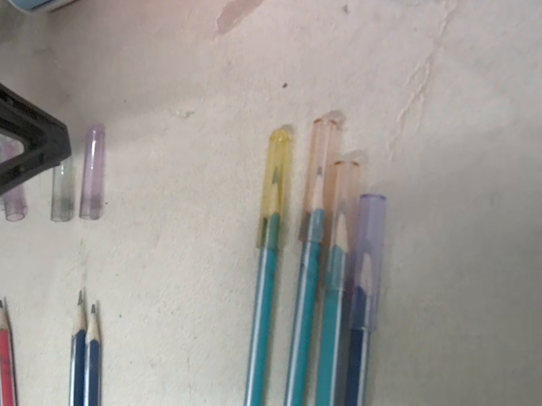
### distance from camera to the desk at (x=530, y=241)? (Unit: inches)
6.0

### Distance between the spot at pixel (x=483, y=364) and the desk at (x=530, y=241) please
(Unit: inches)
1.7

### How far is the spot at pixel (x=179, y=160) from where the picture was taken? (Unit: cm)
20.1

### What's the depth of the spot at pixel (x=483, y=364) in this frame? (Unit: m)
0.148

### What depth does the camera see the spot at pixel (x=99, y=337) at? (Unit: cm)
19.5

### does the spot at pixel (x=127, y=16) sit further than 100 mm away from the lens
yes

